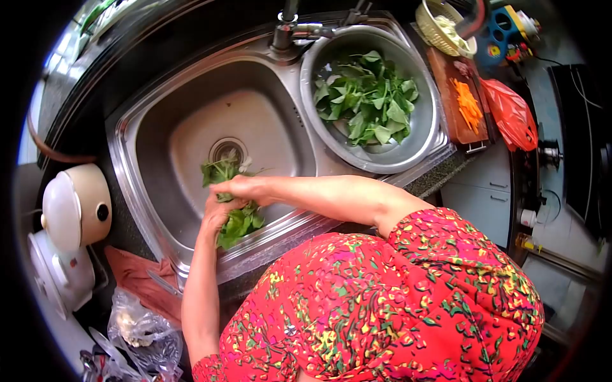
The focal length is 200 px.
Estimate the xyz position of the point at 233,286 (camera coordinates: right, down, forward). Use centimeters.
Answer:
(-17.3, 19.5, 35.0)

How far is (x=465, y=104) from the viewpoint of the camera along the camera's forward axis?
374 millimetres

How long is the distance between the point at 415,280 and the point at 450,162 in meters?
0.450

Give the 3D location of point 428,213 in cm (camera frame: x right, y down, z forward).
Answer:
(12.5, 2.3, 19.2)

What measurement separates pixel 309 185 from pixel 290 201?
0.048 m

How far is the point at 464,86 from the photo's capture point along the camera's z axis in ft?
1.196

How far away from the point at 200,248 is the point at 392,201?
1.058 feet

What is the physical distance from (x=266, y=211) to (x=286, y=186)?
0.215 m

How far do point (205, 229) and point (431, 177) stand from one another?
1.679 feet

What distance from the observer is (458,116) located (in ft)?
1.312

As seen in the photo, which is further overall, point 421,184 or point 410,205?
point 421,184

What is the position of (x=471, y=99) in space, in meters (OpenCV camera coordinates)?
(0.439, -0.263, 0.370)

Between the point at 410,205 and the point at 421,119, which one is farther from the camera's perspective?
the point at 421,119

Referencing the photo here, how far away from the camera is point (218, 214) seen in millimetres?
331

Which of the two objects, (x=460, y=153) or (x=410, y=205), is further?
(x=460, y=153)

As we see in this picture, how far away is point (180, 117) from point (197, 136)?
0.253 ft

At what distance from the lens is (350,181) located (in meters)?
0.270

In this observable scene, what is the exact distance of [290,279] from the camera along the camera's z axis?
201 mm

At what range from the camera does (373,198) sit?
0.843 ft

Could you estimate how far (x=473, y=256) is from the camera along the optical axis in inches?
4.63

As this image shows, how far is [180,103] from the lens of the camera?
38.9cm
